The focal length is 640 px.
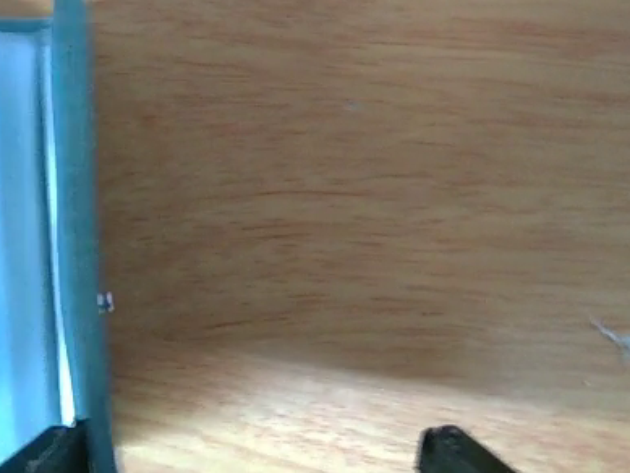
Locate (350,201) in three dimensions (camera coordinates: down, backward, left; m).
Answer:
(-0.007, -0.136, -0.007)

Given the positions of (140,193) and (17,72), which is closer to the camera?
(17,72)

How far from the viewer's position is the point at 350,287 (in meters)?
0.14

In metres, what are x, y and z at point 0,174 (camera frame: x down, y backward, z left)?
(-0.012, -0.113, 0.059)

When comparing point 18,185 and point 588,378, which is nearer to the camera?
point 18,185

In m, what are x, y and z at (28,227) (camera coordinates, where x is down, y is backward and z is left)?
(-0.002, -0.118, 0.055)

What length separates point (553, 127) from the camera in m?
0.13

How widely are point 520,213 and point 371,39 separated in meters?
0.05

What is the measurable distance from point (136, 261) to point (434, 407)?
0.242 feet

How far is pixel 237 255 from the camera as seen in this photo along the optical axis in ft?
0.46

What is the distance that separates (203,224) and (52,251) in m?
0.03

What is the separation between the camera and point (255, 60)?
13.2 cm

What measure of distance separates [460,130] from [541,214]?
0.02m

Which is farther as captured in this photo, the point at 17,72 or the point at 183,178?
the point at 183,178

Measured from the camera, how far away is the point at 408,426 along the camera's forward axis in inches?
5.66

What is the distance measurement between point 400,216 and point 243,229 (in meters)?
0.03

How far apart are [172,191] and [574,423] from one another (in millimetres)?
99

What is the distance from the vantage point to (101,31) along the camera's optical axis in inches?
5.26

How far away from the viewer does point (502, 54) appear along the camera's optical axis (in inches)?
5.06

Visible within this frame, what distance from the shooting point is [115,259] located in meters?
0.14

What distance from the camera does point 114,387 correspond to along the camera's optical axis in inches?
5.84
